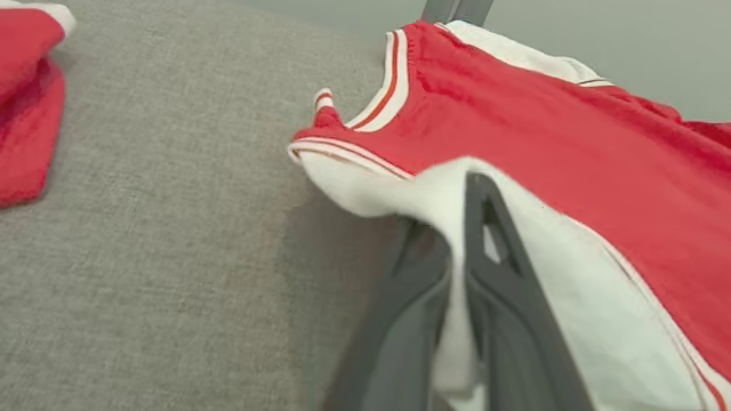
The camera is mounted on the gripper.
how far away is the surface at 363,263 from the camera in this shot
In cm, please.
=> 21.2 centimeters.
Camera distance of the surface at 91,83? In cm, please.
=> 24.4 centimeters.
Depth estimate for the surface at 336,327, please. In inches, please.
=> 7.5 inches.
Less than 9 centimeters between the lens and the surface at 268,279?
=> No.
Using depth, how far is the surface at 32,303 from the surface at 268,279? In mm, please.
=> 67 millimeters.
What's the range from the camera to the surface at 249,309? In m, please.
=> 0.186 meters.
